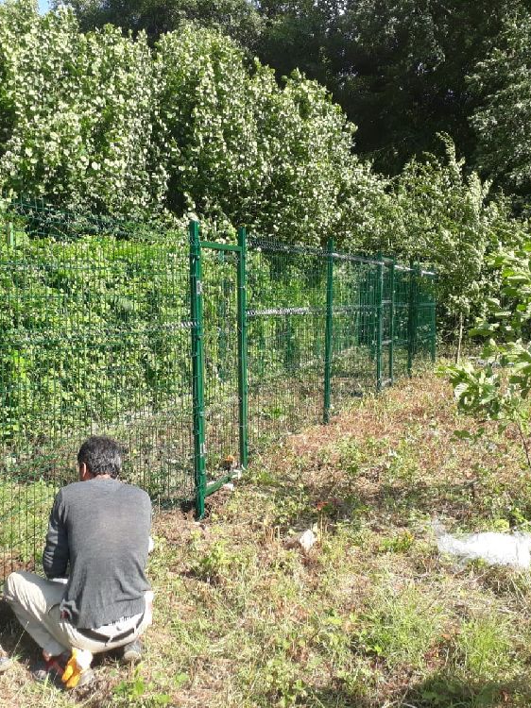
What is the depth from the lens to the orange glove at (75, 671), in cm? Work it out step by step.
Edges: (75, 648), (75, 688)
True span across the line of sight ≈ 17.6 cm
Span in the image = 688 - 648 = 40 px
Focal length ≈ 670 px
Distance from the camera = focal length × true span / span in the image = 670 × 17.6 / 40 = 294.8 cm
